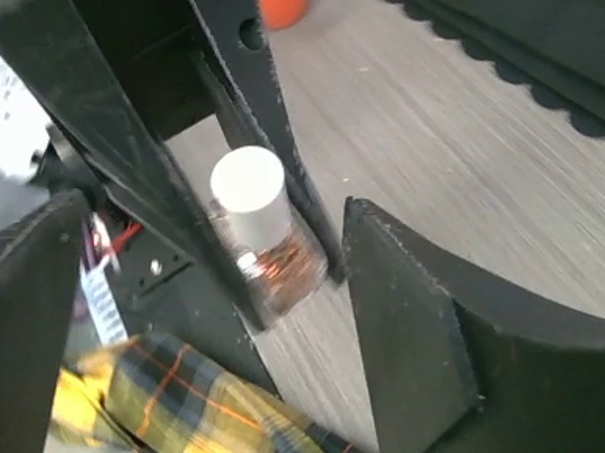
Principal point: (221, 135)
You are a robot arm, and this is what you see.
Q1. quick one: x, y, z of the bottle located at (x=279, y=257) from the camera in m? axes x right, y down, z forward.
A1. (0.016, 0.033, 0.166)

